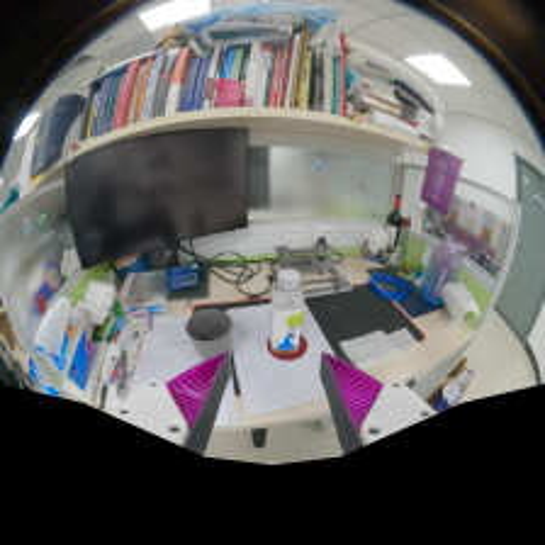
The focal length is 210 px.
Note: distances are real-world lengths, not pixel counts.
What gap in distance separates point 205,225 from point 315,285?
0.448 metres

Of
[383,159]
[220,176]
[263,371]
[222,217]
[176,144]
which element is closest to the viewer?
[263,371]

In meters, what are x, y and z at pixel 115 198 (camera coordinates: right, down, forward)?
(-0.484, -0.223, 0.483)

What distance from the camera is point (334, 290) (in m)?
0.730

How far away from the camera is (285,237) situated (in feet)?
2.974

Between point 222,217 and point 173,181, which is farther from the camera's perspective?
point 222,217

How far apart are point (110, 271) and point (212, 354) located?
1.978ft

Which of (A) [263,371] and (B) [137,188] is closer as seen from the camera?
(A) [263,371]

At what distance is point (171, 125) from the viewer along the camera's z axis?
0.408 m

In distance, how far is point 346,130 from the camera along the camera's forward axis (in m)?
0.540

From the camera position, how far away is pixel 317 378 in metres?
0.432

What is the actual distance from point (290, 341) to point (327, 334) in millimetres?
138

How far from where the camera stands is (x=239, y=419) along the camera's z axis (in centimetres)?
34.6

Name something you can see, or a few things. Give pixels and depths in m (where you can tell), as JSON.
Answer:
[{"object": "purple box", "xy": [439, 181]}, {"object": "gray cup", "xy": [210, 319], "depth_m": 0.460}, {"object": "dark monitor", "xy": [156, 195], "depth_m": 0.561}, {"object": "cluttered white desk", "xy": [281, 392], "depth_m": 0.401}, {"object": "small clear water bottle", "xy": [293, 312]}, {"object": "black notebook", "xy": [366, 315], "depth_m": 0.622}]

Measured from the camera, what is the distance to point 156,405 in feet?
0.230

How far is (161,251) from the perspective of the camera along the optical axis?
0.778m

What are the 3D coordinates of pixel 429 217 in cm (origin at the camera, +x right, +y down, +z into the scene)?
(66.3, -22.8, 70.2)

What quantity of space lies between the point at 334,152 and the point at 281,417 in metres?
0.935
